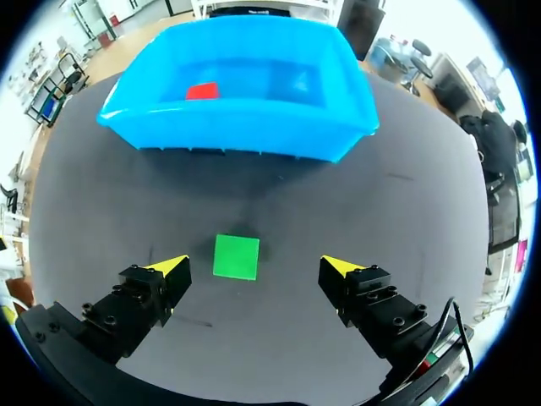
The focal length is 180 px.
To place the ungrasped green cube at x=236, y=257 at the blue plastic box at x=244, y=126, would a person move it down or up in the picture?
up
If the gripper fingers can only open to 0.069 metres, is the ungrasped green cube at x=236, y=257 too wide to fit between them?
no
